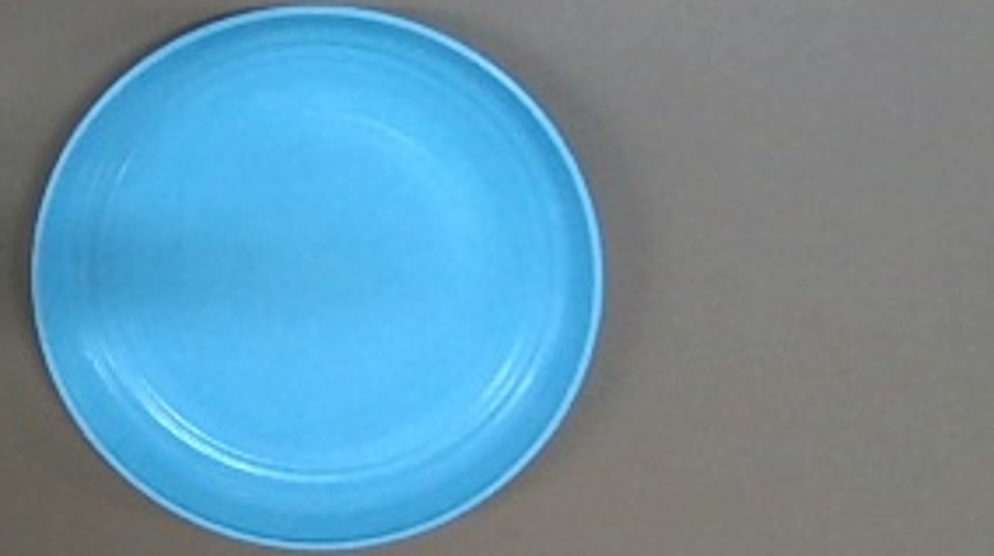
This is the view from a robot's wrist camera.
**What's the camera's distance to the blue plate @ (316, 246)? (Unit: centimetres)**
48.4 centimetres.

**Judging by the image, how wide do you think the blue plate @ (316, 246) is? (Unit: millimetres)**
196 millimetres.

